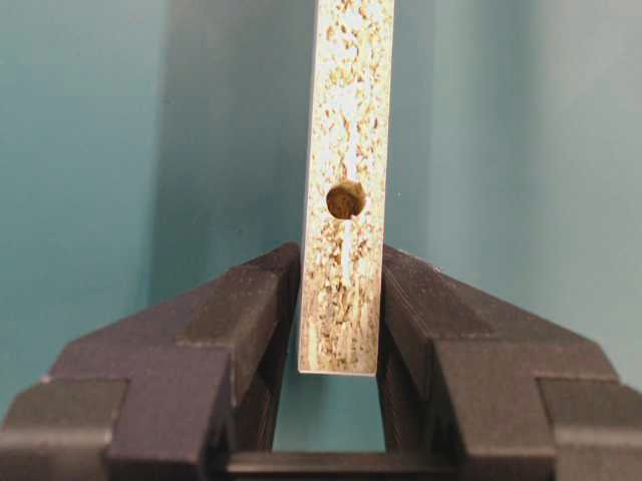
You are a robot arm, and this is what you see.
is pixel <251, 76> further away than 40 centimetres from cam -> no
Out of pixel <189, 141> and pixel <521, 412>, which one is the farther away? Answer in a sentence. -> It would be pixel <189, 141>.
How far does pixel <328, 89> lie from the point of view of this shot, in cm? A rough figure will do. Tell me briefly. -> Roughly 13 centimetres from the viewpoint.
